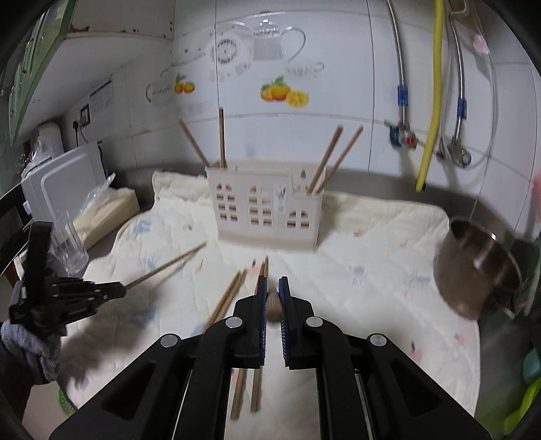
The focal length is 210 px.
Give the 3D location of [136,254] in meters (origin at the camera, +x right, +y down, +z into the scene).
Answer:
(-0.272, 0.049, 0.359)

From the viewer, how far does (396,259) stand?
0.327 m

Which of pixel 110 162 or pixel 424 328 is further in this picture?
pixel 110 162

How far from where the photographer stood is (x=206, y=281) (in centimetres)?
30.7

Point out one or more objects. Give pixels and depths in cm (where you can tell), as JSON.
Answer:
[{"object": "steel pot", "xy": [477, 267]}, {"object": "holder", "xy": [267, 210], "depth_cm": 33.1}, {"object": "yellow pipe", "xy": [437, 102]}, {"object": "white box", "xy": [61, 183]}]

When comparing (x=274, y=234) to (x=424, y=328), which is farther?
(x=274, y=234)

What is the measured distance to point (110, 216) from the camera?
1.457ft

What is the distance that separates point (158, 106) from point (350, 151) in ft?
1.624

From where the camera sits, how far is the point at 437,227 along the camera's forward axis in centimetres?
35.2

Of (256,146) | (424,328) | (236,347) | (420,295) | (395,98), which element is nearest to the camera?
(236,347)

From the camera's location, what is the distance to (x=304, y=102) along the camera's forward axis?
354 millimetres

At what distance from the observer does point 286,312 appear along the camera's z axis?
0.089 meters

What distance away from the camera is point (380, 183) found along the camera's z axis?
0.378 meters

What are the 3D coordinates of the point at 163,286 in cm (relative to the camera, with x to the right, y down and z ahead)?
(-17.2, 9.0, 29.6)

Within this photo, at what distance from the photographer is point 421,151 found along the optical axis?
1.079 feet

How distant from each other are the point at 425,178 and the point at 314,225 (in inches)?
11.31

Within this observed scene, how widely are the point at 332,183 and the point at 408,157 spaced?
18.2 cm

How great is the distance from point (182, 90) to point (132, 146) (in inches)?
10.41
